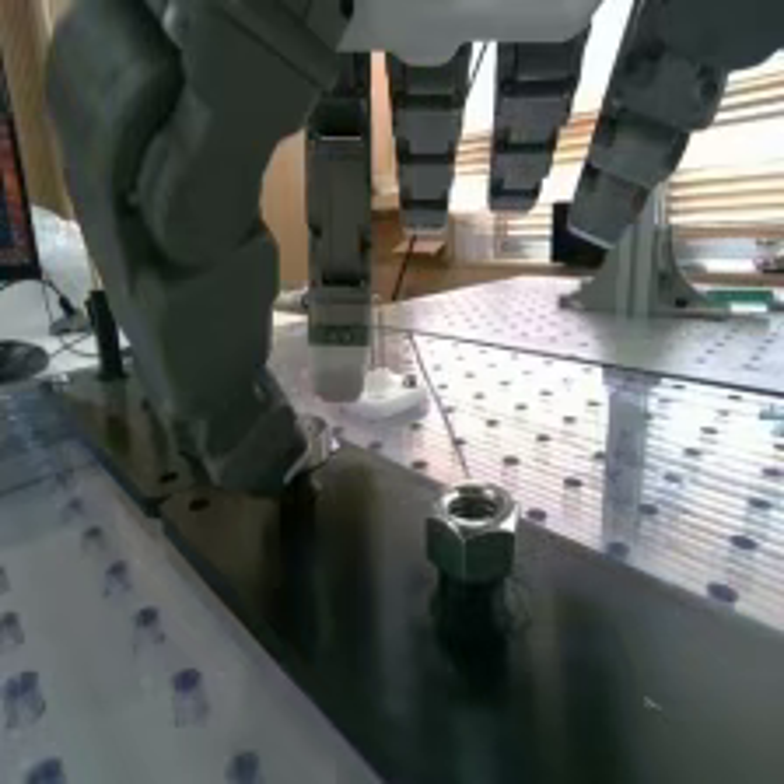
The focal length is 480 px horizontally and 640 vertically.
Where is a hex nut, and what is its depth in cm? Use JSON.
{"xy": [470, 530], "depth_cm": 9.3}
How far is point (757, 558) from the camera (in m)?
0.124
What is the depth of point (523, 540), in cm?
12.6
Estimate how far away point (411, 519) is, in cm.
13.7
